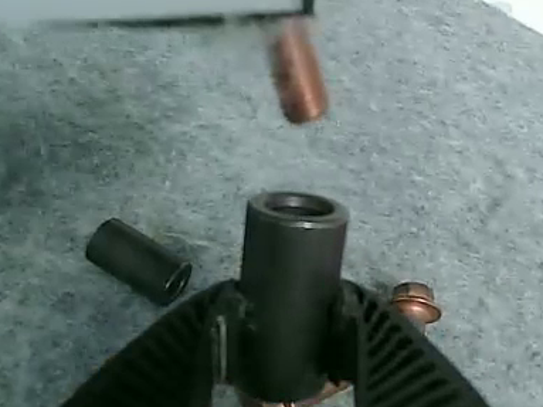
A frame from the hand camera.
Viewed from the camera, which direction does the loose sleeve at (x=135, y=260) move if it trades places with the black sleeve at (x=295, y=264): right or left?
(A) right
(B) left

A

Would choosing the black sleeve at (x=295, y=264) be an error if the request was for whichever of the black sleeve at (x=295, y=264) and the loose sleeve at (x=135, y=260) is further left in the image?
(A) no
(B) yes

B

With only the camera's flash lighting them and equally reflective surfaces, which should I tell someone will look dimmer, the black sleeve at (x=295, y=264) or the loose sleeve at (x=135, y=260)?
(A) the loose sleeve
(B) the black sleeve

A

